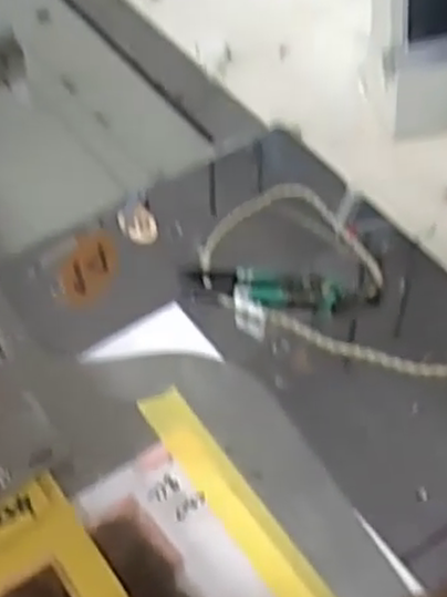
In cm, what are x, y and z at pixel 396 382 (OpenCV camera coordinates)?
(10.1, 5.0, 46.2)

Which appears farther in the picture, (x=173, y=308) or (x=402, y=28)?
(x=402, y=28)

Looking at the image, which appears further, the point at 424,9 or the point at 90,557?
the point at 424,9

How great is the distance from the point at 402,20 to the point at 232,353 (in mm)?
267

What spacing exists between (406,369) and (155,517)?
0.170m

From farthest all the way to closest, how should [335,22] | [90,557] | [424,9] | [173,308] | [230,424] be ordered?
[335,22] > [424,9] > [173,308] > [230,424] > [90,557]

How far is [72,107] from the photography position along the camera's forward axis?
24.62 inches

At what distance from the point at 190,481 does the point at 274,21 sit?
1.499 ft

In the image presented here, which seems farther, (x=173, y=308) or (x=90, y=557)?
(x=173, y=308)

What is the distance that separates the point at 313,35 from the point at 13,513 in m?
0.483

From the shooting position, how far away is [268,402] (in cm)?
45.6

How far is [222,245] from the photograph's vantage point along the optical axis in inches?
20.71

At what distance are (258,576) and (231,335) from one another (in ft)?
0.502

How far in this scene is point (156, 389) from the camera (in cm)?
46.4

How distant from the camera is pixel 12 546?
39.3 centimetres

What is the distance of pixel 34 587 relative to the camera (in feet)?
1.254

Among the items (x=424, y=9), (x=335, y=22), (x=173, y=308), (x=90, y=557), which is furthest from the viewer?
(x=335, y=22)

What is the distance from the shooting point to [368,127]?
62.4 centimetres

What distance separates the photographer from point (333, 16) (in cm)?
72.5

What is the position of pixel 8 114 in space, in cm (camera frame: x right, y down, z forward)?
(-15.9, -13.4, 60.9)

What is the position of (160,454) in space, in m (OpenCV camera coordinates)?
(-0.035, 0.087, 0.436)

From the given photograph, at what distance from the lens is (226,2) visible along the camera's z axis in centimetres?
73.7

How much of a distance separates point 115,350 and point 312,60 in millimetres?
329
